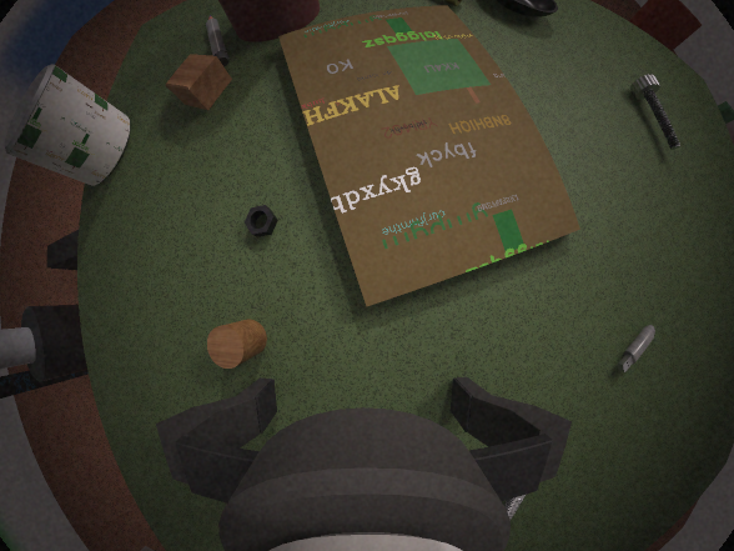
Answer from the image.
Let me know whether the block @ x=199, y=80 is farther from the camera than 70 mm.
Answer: yes
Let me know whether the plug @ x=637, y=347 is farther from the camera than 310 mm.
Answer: no
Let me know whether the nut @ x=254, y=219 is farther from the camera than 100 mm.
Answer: yes
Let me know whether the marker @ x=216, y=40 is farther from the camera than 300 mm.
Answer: no
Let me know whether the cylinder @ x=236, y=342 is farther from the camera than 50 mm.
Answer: yes
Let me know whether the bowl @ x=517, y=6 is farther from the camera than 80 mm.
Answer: yes
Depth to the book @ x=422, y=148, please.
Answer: 141 mm, roughly.
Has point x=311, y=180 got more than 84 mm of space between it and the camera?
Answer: yes
